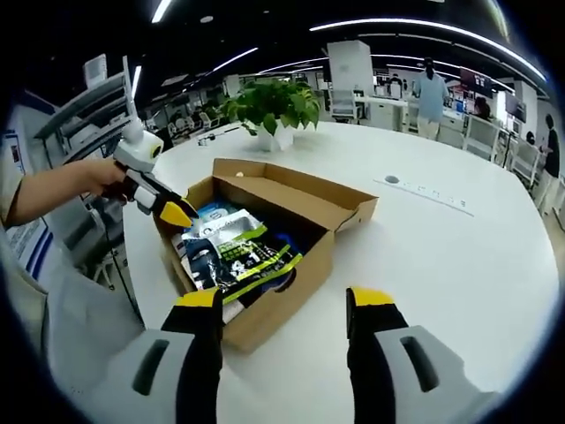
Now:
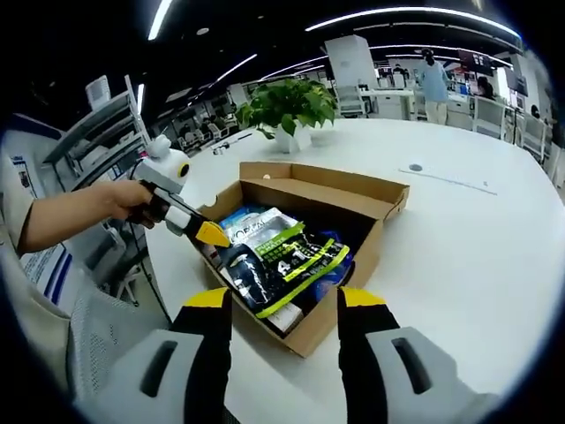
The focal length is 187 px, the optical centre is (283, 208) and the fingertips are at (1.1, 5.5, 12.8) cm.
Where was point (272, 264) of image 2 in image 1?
[229, 263]
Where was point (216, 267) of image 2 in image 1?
[180, 257]
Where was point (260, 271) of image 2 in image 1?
[217, 267]
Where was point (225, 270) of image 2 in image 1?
[187, 262]
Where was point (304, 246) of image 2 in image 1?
[261, 248]
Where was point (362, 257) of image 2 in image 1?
[305, 266]
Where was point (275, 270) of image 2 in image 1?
[230, 268]
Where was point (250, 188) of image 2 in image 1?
[221, 185]
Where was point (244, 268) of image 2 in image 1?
[203, 262]
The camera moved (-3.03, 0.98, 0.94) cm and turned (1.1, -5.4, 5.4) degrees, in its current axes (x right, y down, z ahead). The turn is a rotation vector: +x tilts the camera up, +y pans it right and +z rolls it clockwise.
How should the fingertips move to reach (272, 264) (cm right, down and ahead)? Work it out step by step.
Match in image 1: (229, 263)
Lens distortion: too large to triangulate
Depth: about 20.2 cm
Right of the camera: about -1.2 cm
Down from the camera: about 6.3 cm
Offset = (right, down, depth) - fingertips = (-1.2, 6.3, 20.2) - (1.1, 5.5, 12.8) = (-2.3, 0.8, 7.4) cm
If I closed now, would that point be between the fingertips? no
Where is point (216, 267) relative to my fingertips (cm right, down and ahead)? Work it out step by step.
Match in image 1: (180, 257)
Lens distortion: too large to triangulate
Depth: about 27.5 cm
Right of the camera: about -10.7 cm
Down from the camera: about 9.3 cm
Offset = (right, down, depth) - fingertips = (-10.7, 9.3, 27.5) - (1.1, 5.5, 12.8) = (-11.8, 3.8, 14.7) cm
If I closed now, would that point be between the fingertips? no
